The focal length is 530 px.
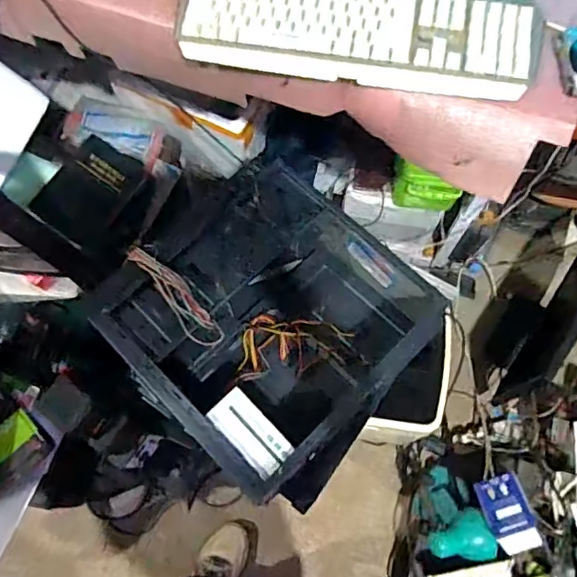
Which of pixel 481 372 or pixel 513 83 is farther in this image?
pixel 481 372

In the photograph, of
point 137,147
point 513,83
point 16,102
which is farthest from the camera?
point 137,147

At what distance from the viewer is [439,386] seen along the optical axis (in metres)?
1.072

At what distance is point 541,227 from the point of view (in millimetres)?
1392

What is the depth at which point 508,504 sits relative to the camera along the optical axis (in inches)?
39.75

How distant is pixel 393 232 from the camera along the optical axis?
133.0cm

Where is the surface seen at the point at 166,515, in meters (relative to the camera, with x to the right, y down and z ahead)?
(-0.281, 0.524, 1.230)

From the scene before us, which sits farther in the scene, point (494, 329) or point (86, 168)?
point (494, 329)

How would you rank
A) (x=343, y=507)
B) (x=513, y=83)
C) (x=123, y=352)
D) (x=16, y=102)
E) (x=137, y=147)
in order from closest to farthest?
(x=513, y=83)
(x=123, y=352)
(x=16, y=102)
(x=137, y=147)
(x=343, y=507)

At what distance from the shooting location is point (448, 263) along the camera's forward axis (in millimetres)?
1376

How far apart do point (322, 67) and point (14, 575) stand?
122.2cm

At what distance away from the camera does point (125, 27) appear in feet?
2.262

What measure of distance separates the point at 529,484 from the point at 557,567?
0.505 feet

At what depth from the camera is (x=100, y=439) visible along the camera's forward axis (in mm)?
984

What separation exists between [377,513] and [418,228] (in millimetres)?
690

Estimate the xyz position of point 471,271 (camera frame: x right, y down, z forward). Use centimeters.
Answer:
(47.9, -4.3, 139.2)

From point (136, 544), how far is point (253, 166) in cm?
90.7

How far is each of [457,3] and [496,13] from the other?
46 millimetres

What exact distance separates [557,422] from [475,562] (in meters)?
0.428

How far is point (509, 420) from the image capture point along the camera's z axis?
125.2 centimetres

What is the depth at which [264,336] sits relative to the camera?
0.918 m

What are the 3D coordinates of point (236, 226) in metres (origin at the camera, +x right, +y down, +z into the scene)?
(-0.079, -0.093, 0.805)

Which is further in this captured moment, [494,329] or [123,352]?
[494,329]
